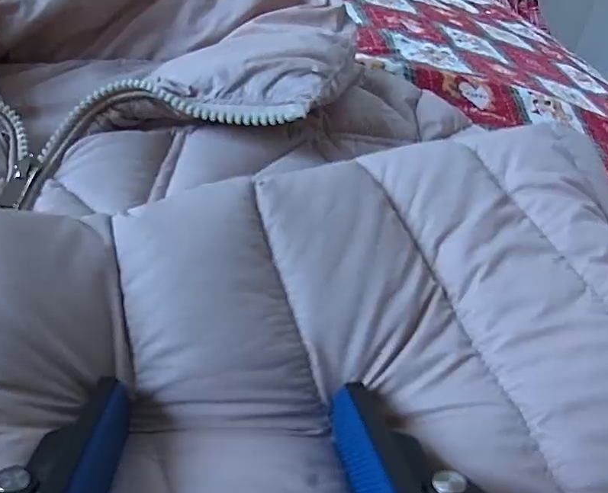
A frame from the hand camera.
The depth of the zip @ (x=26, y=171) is 15.0 centimeters.
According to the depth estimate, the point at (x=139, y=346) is 10.7 centimeters from the camera.
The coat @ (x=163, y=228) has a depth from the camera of 12.5 centimeters.
